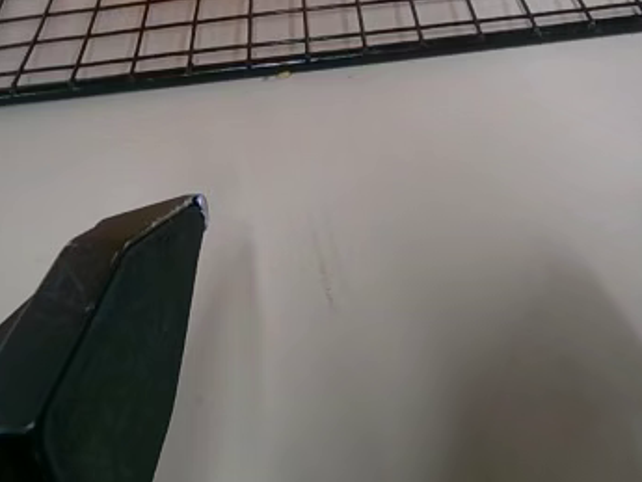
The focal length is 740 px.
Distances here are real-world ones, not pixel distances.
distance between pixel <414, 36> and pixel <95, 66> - 7 cm
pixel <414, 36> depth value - 16 cm
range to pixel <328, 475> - 11 cm
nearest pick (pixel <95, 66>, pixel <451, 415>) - pixel <451, 415>
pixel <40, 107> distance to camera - 16 cm
